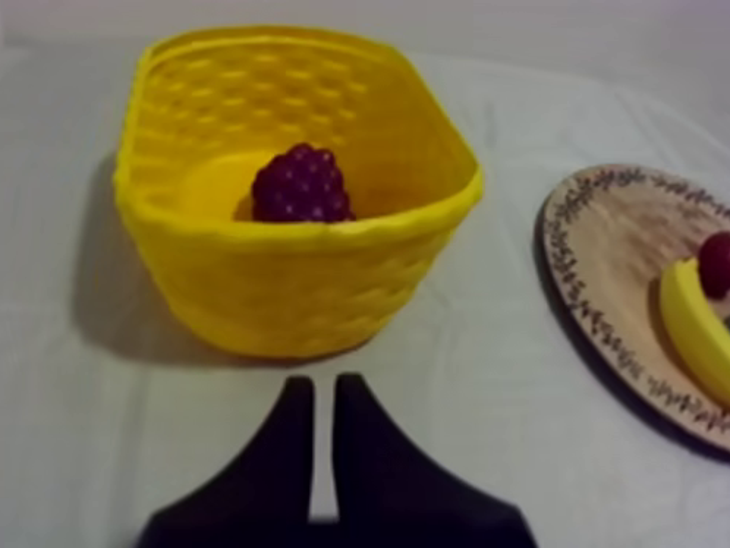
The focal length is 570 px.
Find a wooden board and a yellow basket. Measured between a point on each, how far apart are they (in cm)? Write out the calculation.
Wooden board: at (629, 219), depth ≈ 45.8 cm
Yellow basket: at (283, 289), depth ≈ 26.8 cm
Gap in the image plane ≈ 31.1 cm
Depth gap = 45.8 - 26.8 = 19.0 cm
Distance = √(gap in the image plane² + depth gap²) = √(31.1² + 19.0²) = 36.4 cm
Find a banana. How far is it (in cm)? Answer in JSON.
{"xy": [721, 364], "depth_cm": 31.3}
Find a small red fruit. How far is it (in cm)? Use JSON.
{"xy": [724, 255], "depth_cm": 38.6}
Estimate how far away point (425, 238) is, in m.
0.269
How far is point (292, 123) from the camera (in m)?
0.455
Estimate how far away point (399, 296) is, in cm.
30.6
